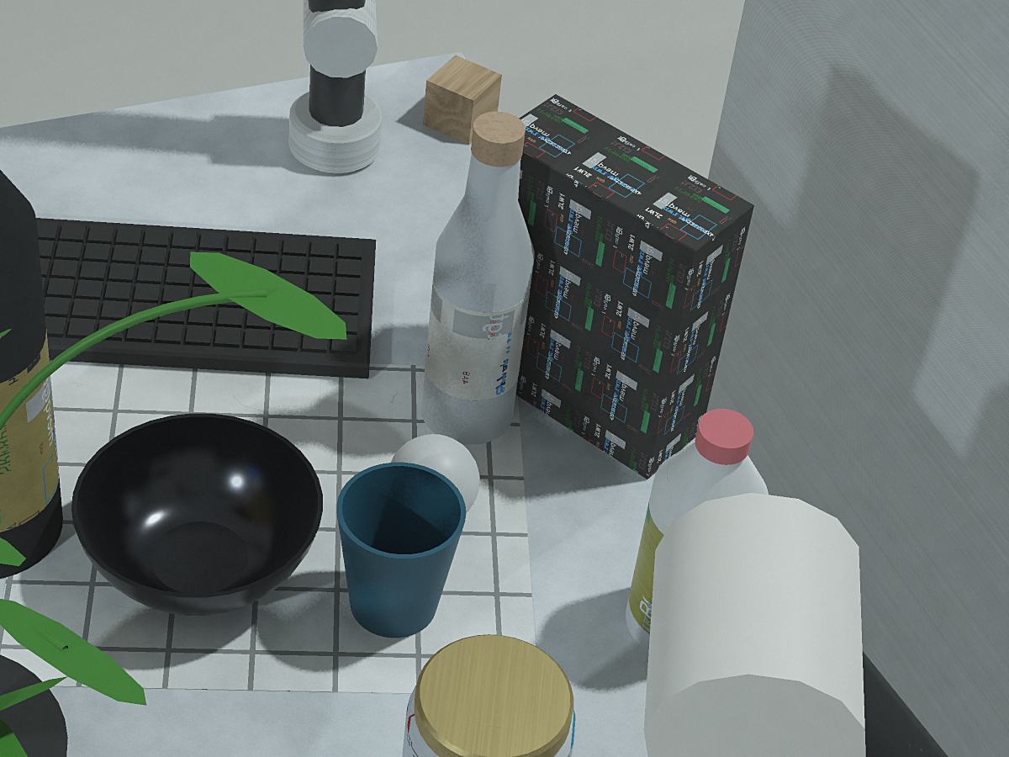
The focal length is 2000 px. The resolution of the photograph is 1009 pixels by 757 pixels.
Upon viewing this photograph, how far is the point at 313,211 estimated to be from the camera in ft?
4.72

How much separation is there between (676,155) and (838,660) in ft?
6.02

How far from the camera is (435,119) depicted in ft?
4.97

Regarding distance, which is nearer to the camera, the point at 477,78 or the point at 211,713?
the point at 211,713

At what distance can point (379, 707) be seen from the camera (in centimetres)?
113.0

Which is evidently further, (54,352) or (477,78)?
(477,78)

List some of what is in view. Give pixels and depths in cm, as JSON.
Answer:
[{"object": "block", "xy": [460, 97], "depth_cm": 148.8}, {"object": "box", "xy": [623, 284], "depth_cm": 119.8}]

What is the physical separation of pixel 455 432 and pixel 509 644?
0.30 m

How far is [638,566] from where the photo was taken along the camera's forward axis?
1.16 m

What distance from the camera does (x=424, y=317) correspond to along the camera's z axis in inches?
53.87

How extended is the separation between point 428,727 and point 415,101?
0.70 m

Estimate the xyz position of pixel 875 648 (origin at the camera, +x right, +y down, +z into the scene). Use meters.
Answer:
(0.320, 0.233, 1.724)

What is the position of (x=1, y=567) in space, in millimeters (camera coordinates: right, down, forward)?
(-293, 110, 1164)

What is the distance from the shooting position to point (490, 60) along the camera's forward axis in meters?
2.70

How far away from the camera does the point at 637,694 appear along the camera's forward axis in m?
1.15

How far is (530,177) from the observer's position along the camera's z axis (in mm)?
1204

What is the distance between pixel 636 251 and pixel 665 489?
0.15 m

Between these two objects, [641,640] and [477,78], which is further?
[477,78]
